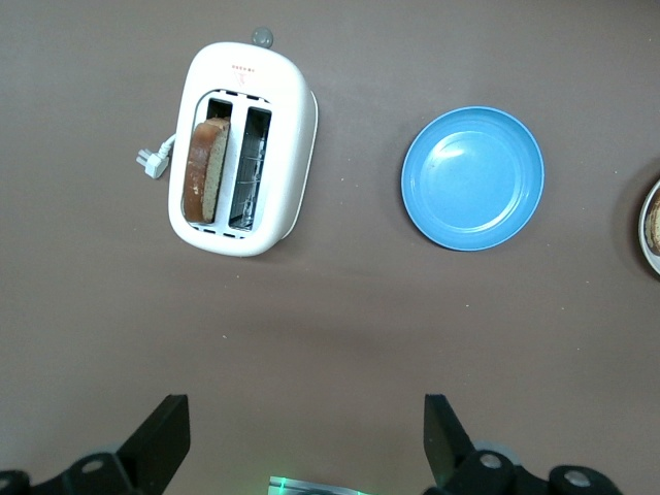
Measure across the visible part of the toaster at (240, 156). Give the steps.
True size ≈ 21.5 cm
Edge pixels: (224, 254), (260, 48)
Size in pixels = √((260 − 224)² + (254 − 48)²) = 209 px
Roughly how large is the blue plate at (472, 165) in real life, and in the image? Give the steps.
True size ≈ 19.6 cm
Edge pixels: (472, 107), (472, 250)
Size in pixels = 250 − 107 = 143 px
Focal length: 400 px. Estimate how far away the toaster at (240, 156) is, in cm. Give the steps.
Depth = focal length × true size ÷ size in pixels = 400 × 21.5 ÷ 209 = 41.1 cm
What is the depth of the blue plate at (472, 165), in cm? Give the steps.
Depth = focal length × true size ÷ size in pixels = 400 × 19.6 ÷ 143 = 54.8 cm
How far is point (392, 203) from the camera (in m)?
0.583
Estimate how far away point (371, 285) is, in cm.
60.6
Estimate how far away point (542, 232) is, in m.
0.587
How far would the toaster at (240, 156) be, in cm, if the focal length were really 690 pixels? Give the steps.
Depth = focal length × true size ÷ size in pixels = 690 × 21.5 ÷ 209 = 71.0 cm
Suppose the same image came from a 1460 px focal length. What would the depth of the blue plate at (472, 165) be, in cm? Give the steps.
Depth = focal length × true size ÷ size in pixels = 1460 × 19.6 ÷ 143 = 200.1 cm
